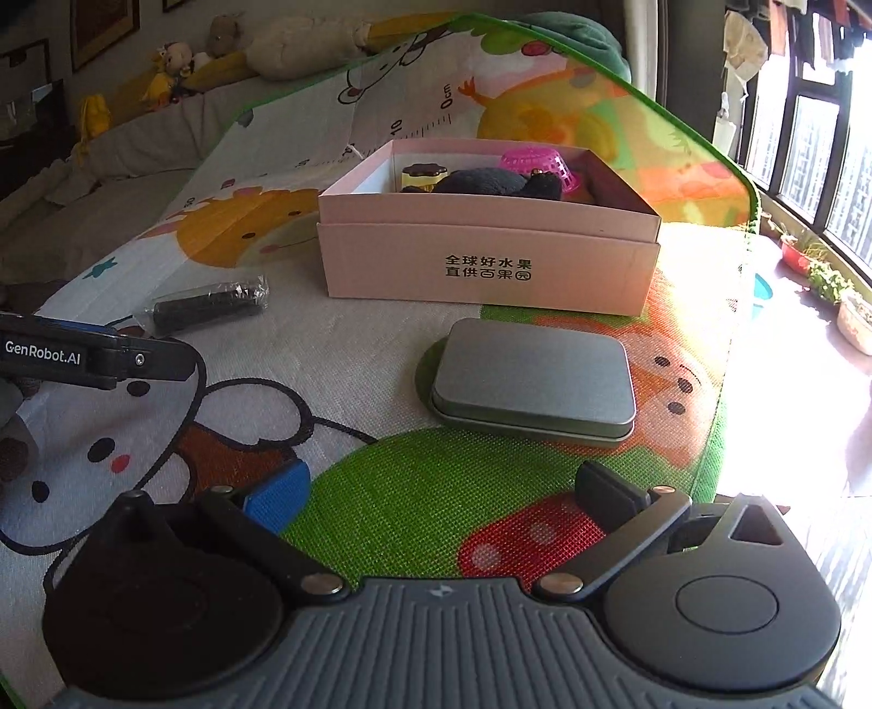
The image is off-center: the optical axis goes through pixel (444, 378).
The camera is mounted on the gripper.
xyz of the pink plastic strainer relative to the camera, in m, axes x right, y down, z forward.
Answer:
(0.065, -0.167, 0.291)
